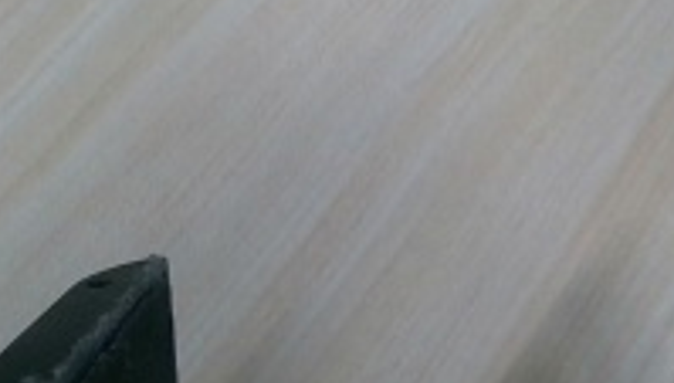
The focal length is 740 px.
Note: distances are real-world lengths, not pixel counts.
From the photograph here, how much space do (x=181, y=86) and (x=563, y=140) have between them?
0.073 metres

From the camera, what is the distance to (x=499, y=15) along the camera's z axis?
150 millimetres

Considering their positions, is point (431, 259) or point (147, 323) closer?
point (147, 323)

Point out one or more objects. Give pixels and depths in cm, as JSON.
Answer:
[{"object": "wooden table", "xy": [425, 69], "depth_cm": 14.5}]

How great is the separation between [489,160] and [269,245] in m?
0.044

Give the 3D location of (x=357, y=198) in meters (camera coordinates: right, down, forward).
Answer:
(0.004, 0.001, 0.133)

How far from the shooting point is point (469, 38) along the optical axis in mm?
148

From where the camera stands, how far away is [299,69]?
0.473 feet

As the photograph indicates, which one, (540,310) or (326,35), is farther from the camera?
(326,35)

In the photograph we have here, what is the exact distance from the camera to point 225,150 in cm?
13.7

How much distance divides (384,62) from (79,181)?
61 mm

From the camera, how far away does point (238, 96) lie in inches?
5.57

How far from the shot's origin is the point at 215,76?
0.143m

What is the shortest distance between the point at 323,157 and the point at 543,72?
0.047 metres

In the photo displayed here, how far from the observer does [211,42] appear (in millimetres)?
146

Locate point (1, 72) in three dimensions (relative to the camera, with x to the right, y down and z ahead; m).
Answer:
(-0.062, -0.022, 0.143)

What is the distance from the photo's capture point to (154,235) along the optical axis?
0.427 feet

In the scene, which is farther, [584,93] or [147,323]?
[584,93]
